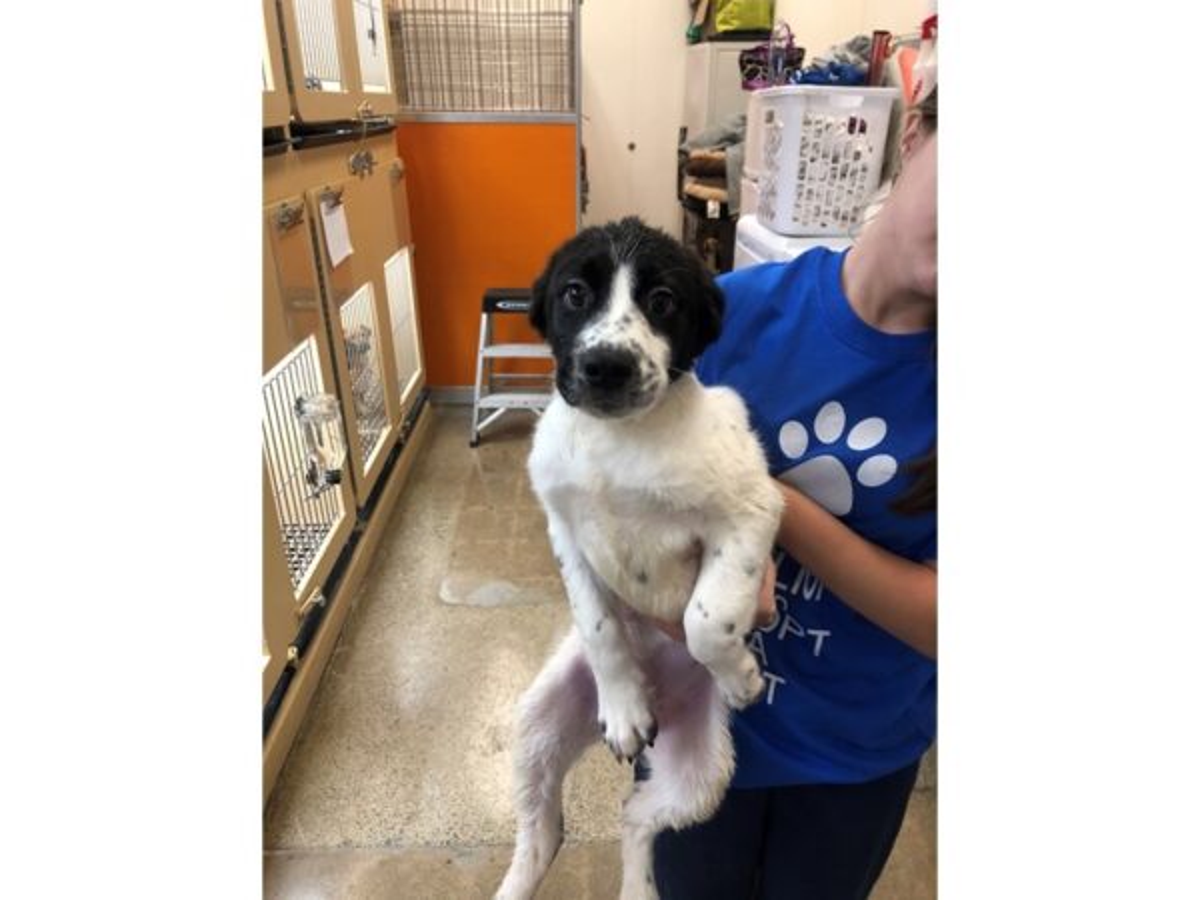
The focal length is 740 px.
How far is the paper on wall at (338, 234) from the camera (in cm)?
239.9
